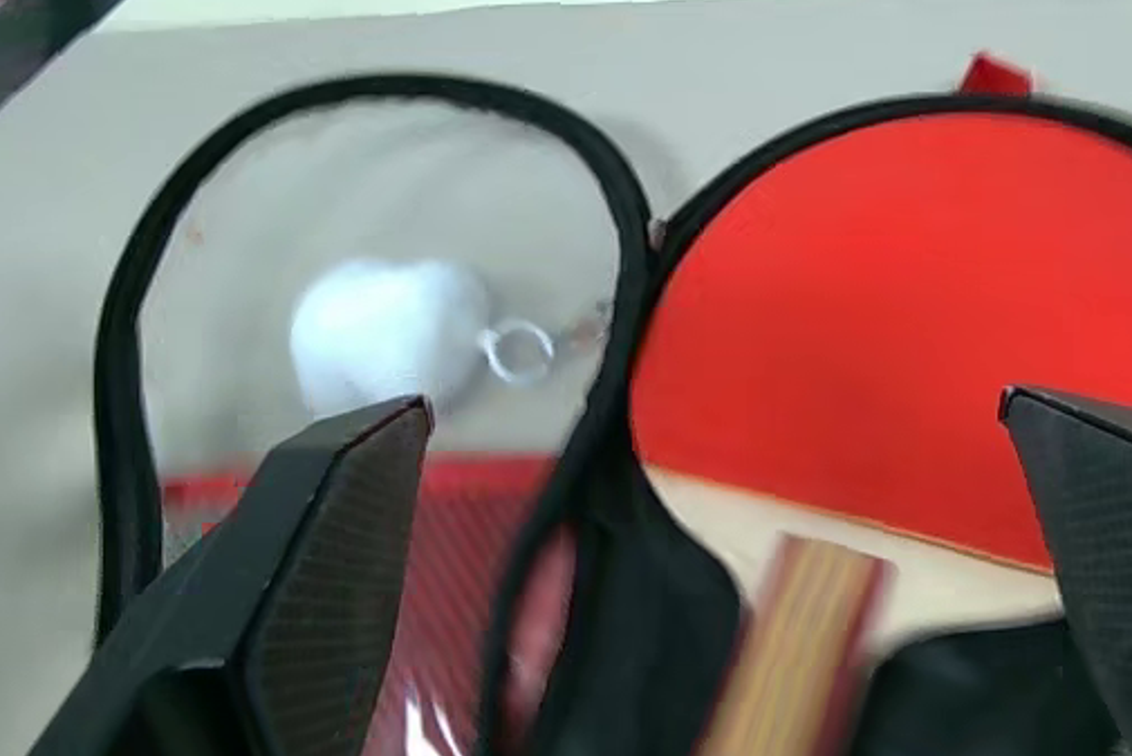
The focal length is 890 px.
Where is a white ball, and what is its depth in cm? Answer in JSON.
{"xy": [386, 330], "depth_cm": 26.1}
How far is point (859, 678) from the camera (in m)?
0.193
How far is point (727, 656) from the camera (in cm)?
20.3
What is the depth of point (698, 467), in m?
0.234
